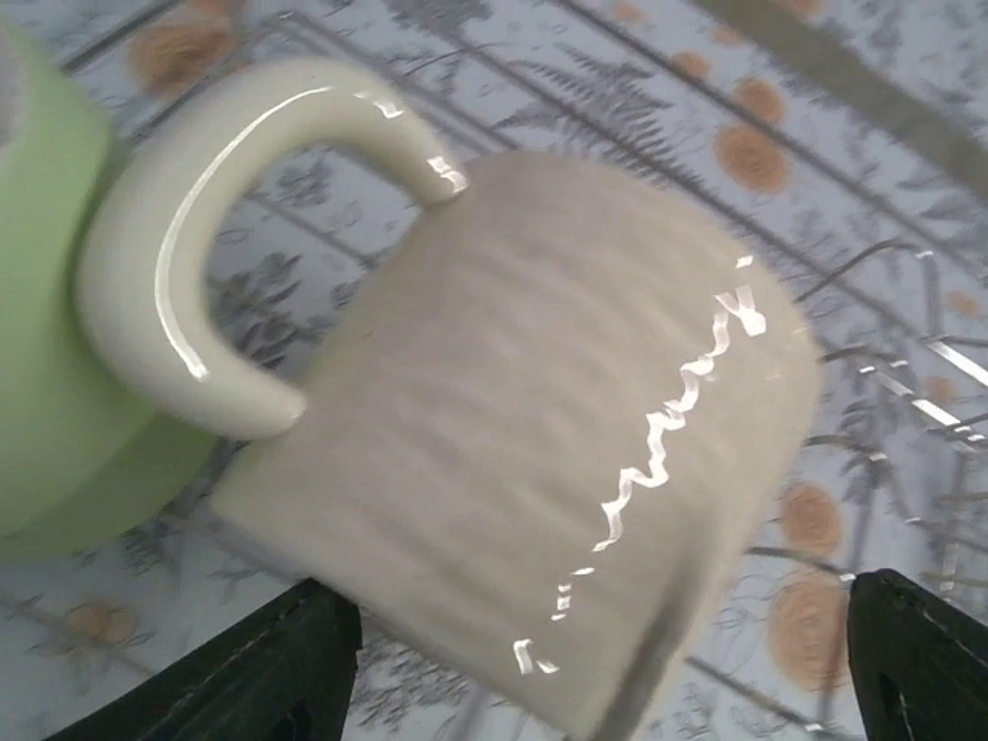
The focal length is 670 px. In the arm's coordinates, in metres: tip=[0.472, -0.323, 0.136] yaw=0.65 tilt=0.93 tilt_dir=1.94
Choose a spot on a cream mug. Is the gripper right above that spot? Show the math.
Cream mug: pixel (564, 377)
Going straight down, the gripper lands at: (600, 610)
Offset right in the image: about -0.008 m
Offset up in the image: about 0.032 m
Image right, in the arm's axes = (cos(yaw), sin(yaw)) = (cos(0.65), sin(0.65)) = (0.796, 0.605)
Image up, in the arm's axes = (-sin(yaw), cos(yaw)) = (-0.605, 0.796)
Move = offset right * image right + offset up * image up = -0.008 * (0.796, 0.605) + 0.032 * (-0.605, 0.796) = (-0.026, 0.021) m
Target = tip + move = (0.472, -0.323) + (-0.026, 0.021) = (0.446, -0.302) m
Length of the move = sqrt((-0.026)^2 + 0.021^2) = 0.033 m
Lined up (within 0.02 m)? 0.033 >= 0.02, so no
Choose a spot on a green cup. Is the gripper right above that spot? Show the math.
Green cup: pixel (59, 456)
Going straight down, the gripper lands at: (600, 610)
Offset right in the image: about -0.082 m
Offset up in the image: about 0.024 m
Image right, in the arm's axes = (cos(yaw), sin(yaw)) = (cos(0.65), sin(0.65)) = (0.796, 0.605)
Image up, in the arm's axes = (-sin(yaw), cos(yaw)) = (-0.605, 0.796)
Move = offset right * image right + offset up * image up = -0.082 * (0.796, 0.605) + 0.024 * (-0.605, 0.796) = (-0.080, -0.031) m
Target = tip + move = (0.472, -0.323) + (-0.080, -0.031) = (0.392, -0.354) m
Length of the move = sqrt((-0.080)^2 + (-0.031)^2) = 0.086 m
Lined up (within 0.02 m)? 0.086 >= 0.02, so no
